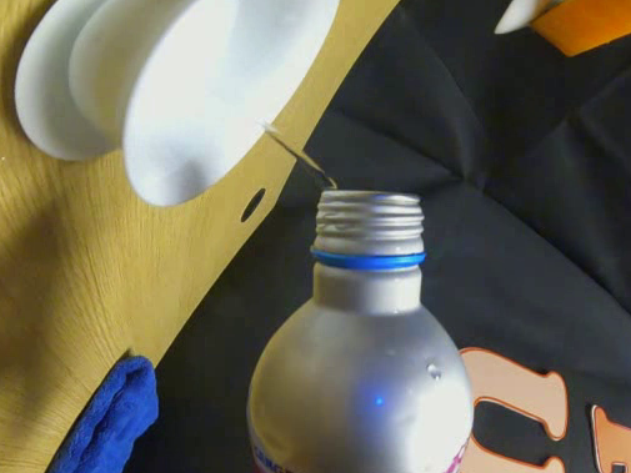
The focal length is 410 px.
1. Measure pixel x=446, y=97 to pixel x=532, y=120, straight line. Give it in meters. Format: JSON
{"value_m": 0.193}
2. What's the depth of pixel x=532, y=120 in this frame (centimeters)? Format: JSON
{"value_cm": 73.3}
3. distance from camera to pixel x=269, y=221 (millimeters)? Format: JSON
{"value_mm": 647}
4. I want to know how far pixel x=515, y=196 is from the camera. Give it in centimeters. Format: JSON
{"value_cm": 76.3}
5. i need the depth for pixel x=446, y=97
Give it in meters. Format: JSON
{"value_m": 0.739}
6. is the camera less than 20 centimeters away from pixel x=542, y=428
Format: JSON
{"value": false}
